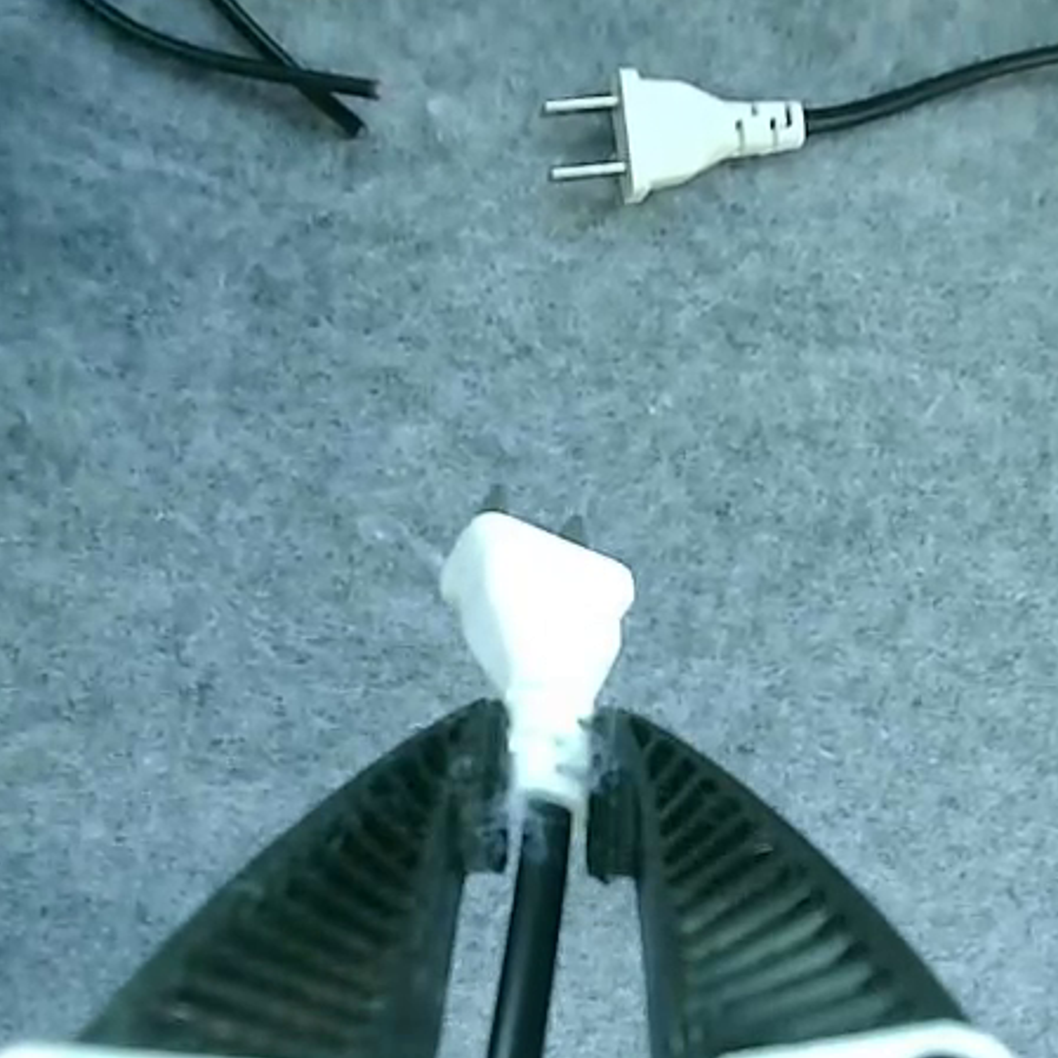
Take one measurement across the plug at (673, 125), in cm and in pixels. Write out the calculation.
Real span ≈ 2.0 cm
Endpoints: (661, 189), (682, 83)
Span in pixels = √((682 − 661)² + (189 − 83)²) = 108 px
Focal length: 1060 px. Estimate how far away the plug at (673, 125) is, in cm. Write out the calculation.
Distance from the camera = focal length × real span ÷ span in pixels = 1060 × 2.0 ÷ 108 = 19.6 cm
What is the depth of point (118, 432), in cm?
21.2
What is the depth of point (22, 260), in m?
0.205
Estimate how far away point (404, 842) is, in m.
0.105
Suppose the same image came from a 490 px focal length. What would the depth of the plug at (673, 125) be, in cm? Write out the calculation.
Distance from the camera = focal length × real span ÷ span in pixels = 490 × 2.0 ÷ 108 = 9.1 cm
